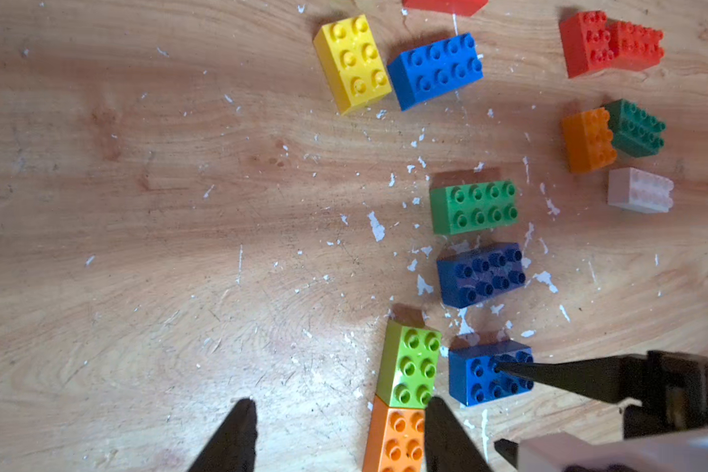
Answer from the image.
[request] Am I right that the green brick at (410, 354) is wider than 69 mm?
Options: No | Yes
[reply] No
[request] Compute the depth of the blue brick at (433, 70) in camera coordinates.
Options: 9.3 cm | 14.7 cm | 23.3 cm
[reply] 23.3 cm
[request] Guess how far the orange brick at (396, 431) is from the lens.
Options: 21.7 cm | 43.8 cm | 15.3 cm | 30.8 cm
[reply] 21.7 cm
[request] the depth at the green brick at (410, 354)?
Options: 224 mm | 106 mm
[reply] 224 mm
